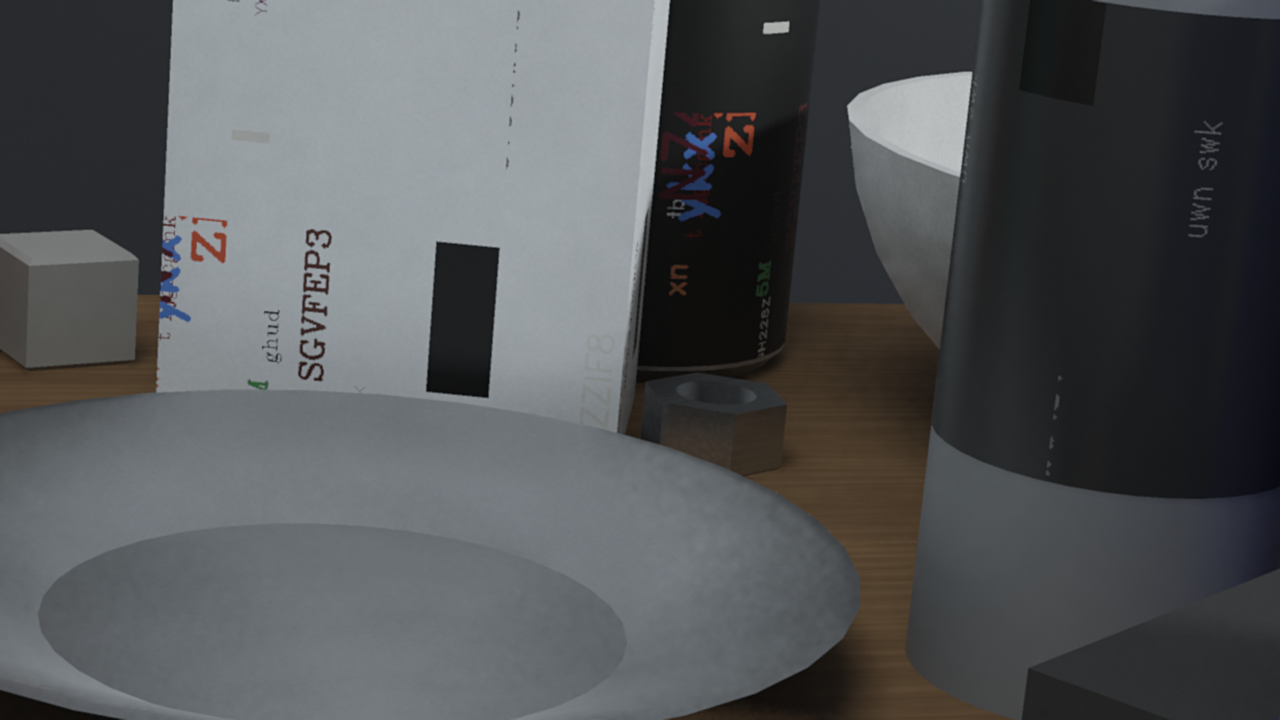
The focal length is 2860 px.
How far back from the lens is the spot at pixel (1065, 189)? Use a full sentence. From the lens, the spot at pixel (1065, 189) is about 0.436 m away.
Quick check: how far is the spot at pixel (462, 201) from the nut at (717, 420)? Use a full sentence. The distance separating the spot at pixel (462, 201) and the nut at (717, 420) is roughly 0.068 m.
Along the viewing direction, how far away is the spot at pixel (915, 314)? Use a full sentence. The photo places the spot at pixel (915, 314) at a depth of 0.583 m.
hey which is further back, the spot at pixel (137, 499) or the spot at pixel (787, 454)
Use a full sentence. Of the spot at pixel (137, 499) and the spot at pixel (787, 454), the one sitting further away is the spot at pixel (787, 454).
In this image, which is closer: the spot at pixel (1138, 615) or the cube at (67, 300)? Use a full sentence. Between the spot at pixel (1138, 615) and the cube at (67, 300), the one more in the foreground is the spot at pixel (1138, 615).
please estimate depth for the spot at pixel (462, 201)
Use a full sentence. Judging by eye, the spot at pixel (462, 201) is 0.543 m from the camera.
Does the gap between the lens and the spot at pixel (388, 230) exceed 0.42 m? True or false? True
